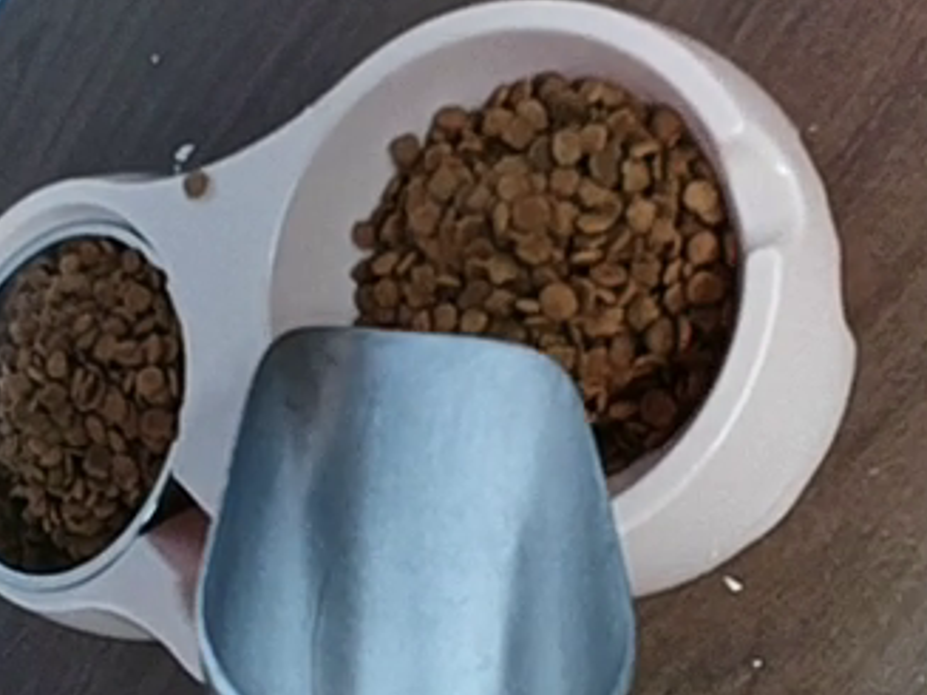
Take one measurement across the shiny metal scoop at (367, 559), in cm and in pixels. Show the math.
Actual size: about 5.5 cm
Edge pixels: (204, 578), (613, 533)
Size in pixels = sqrt((613 - 204)^2 + (578 - 533)^2) = 411 px
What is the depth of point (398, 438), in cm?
13.1
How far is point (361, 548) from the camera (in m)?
0.116
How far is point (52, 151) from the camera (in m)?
0.383
